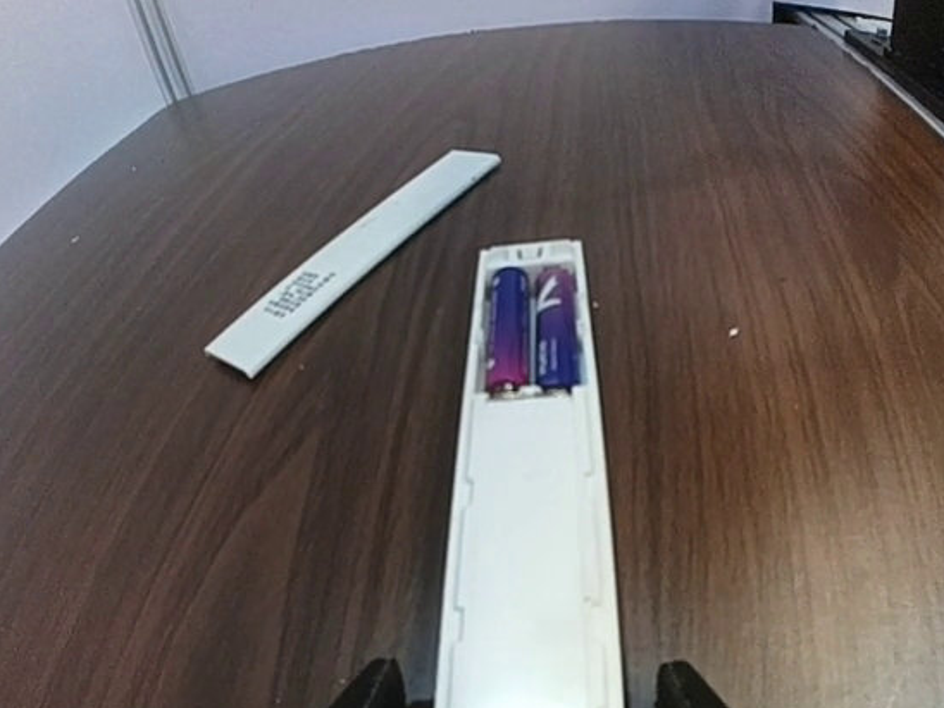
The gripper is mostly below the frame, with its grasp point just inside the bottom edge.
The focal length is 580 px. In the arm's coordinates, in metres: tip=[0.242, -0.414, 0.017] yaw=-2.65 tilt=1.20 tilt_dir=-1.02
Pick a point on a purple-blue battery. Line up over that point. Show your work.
Purple-blue battery: pixel (510, 295)
Spot straight below the gripper: (529, 689)
Offset right in the image ≈ -0.003 m
Offset up in the image ≈ 0.092 m
Image right, in the arm's axes = (cos(yaw), sin(yaw)) = (cos(-2.65), sin(-2.65)) = (-0.882, -0.472)
Image up, in the arm's axes = (-sin(yaw), cos(yaw)) = (0.472, -0.882)
Move = offset right × image right + offset up × image up = -0.003 × (-0.882, -0.472) + 0.092 × (0.472, -0.882) = (0.046, -0.080) m
Goal = tip + move = (0.242, -0.414) + (0.046, -0.080) = (0.288, -0.494) m
Length of the move = √(0.046² + (-0.080)²) = 0.092 m
Lined up before moving (within 0.02 m)? 0.092 ≥ 0.02, so no
